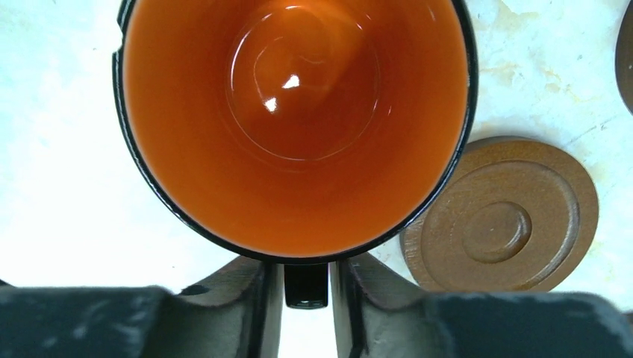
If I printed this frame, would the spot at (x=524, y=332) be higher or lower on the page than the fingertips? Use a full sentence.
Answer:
In the frame, the spot at (x=524, y=332) appears lower than the fingertips.
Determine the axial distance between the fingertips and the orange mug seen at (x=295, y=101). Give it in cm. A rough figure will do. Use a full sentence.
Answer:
The forward distance from the fingertips along the gripper's pointing direction to the orange mug seen at (x=295, y=101) is 5 cm.
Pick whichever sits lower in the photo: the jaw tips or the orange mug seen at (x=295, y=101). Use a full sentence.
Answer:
The jaw tips are lower in the photo.
